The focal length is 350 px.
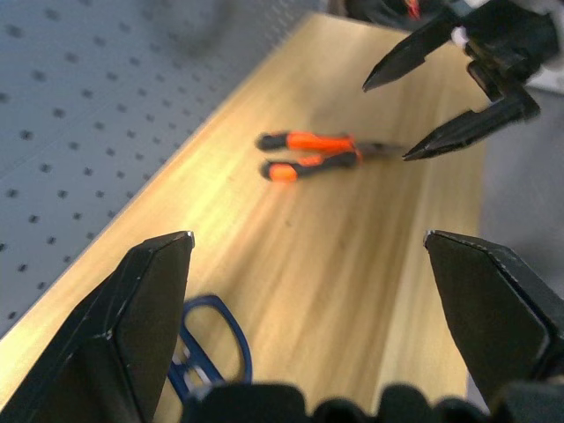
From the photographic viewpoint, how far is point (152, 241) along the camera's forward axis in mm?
89

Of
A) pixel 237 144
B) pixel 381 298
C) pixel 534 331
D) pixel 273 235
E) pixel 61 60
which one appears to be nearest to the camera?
pixel 534 331

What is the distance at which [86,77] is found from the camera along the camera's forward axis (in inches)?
8.41

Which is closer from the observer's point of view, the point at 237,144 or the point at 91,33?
the point at 91,33

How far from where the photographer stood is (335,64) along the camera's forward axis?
452 millimetres

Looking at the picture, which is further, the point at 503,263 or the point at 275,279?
the point at 275,279

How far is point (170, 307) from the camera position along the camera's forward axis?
0.282 feet

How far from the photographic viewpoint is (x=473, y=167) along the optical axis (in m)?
0.33

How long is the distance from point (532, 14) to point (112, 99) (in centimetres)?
26.7

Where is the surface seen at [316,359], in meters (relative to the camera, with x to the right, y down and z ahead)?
(0.022, 0.091, 0.219)

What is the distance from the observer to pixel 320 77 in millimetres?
432

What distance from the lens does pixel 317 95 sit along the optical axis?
1.334ft

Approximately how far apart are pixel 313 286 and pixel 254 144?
16.5 centimetres

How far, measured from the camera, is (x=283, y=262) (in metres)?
0.26

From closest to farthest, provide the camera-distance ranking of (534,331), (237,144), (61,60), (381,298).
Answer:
(534,331)
(61,60)
(381,298)
(237,144)

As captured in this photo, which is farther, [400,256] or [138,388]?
[400,256]

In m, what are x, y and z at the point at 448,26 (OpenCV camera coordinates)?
(0.116, -0.131, 0.238)

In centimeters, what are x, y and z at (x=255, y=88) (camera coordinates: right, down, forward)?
(-3.2, -14.8, 40.7)

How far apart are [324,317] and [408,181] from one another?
155 mm

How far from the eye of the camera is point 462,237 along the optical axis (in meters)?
0.09

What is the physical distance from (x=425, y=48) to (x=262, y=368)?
255 mm

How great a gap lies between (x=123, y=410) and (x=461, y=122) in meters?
0.22

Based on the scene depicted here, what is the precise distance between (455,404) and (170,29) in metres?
0.30
